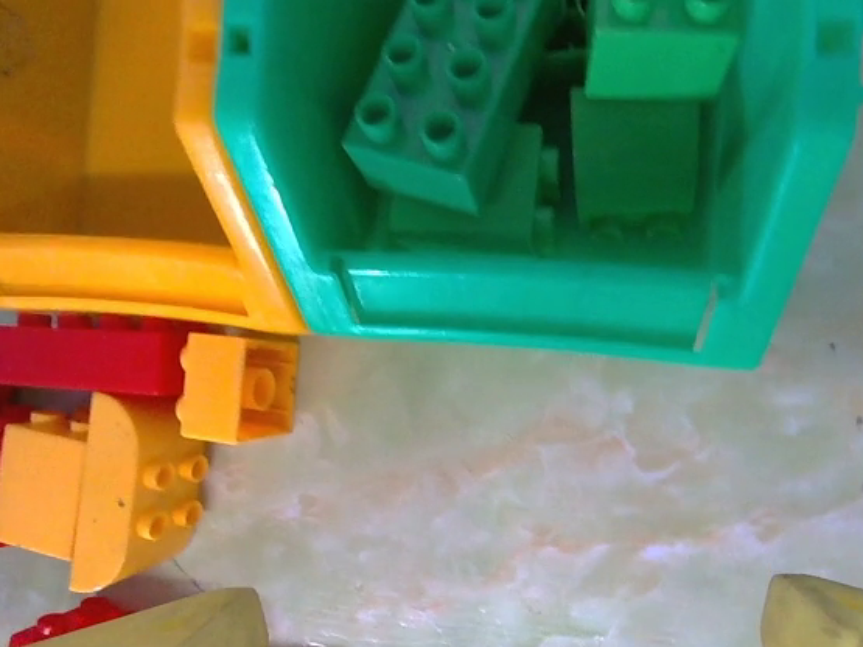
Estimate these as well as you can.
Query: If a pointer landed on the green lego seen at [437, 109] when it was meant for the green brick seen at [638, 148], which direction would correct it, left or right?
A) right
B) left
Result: A)
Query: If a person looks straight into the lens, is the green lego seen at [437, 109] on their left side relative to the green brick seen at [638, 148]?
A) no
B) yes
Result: A)
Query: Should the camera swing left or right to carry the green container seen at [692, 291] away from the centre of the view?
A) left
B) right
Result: A)
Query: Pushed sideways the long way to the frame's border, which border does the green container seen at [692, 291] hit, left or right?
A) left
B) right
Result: A)
